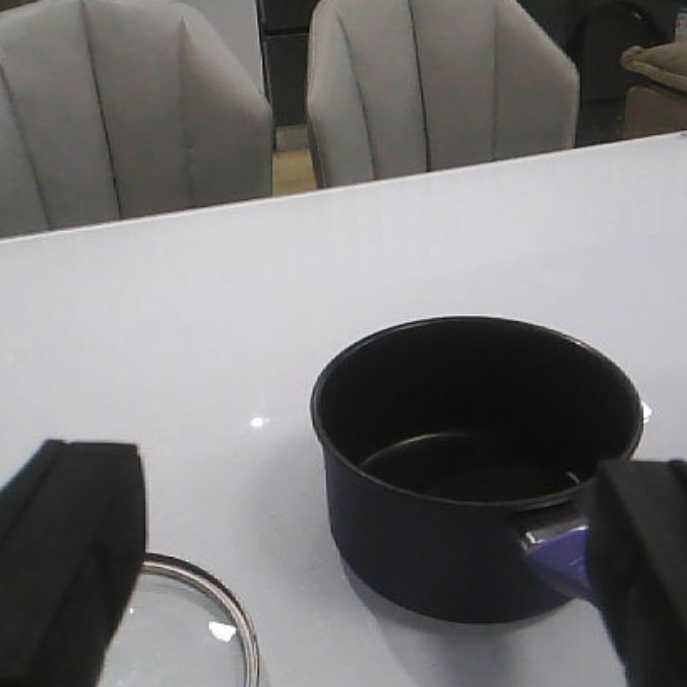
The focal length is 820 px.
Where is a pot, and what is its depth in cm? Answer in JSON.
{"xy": [465, 430], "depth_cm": 52.8}
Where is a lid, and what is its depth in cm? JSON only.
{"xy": [179, 677], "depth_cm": 39.5}
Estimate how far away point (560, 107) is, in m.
1.34
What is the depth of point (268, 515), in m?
0.48
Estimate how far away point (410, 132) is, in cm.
138.1
